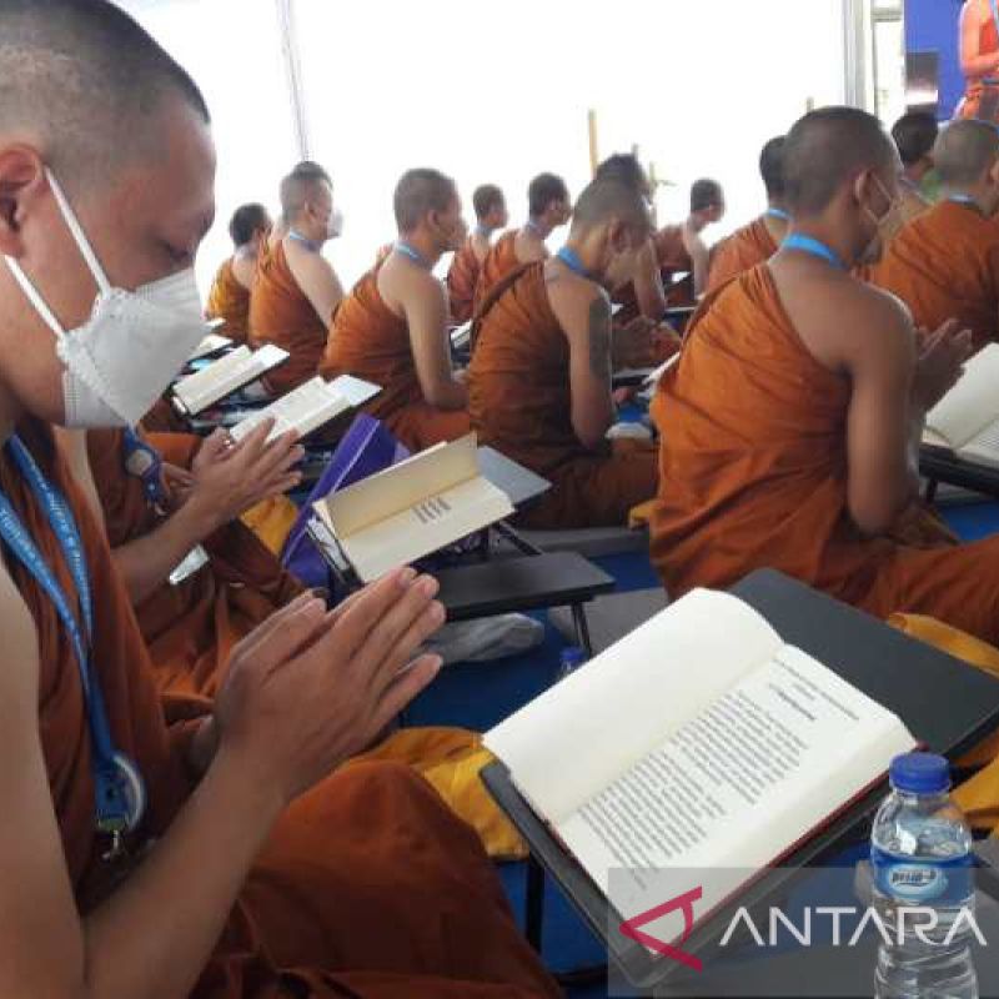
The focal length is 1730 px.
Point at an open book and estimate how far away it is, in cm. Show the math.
Location: (696, 756)
Opposite edges: (522, 794), (890, 713)
Apparent size = sqrt((890 - 522)^2 + (794 - 713)^2) = 377 px
Real size: about 27.0 cm
Depth = focal length * real size / apparent size = 1730 * 27.0 / 377 = 123.9 cm
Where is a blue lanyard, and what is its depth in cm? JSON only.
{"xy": [18, 538], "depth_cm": 122.7}
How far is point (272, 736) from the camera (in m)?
1.27
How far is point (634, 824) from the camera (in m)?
1.20
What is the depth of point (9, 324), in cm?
119.6
